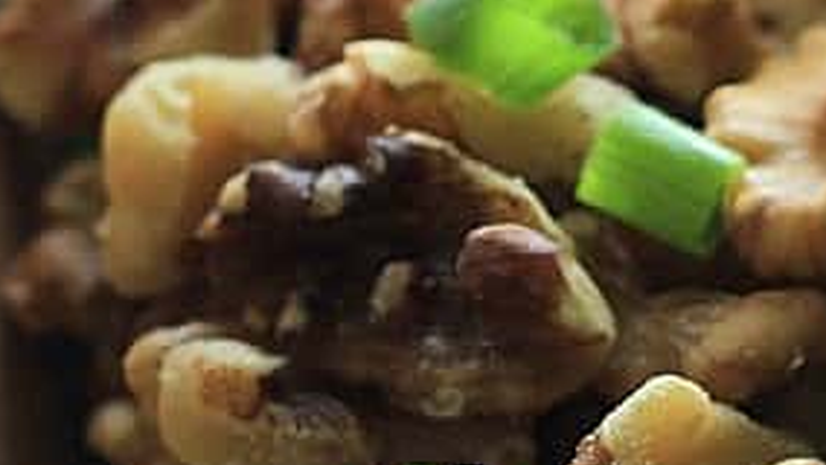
From where this photo was taken, how far away is the chopped walnut piece at pixel (408, 280) in meters? Around 0.379 m.
Looking at the chopped walnut piece at pixel (408, 280), how wide is it in meters? 0.018 m
Longest visible extent of the chopped walnut piece at pixel (408, 280) in meters? Roughly 0.030 m.
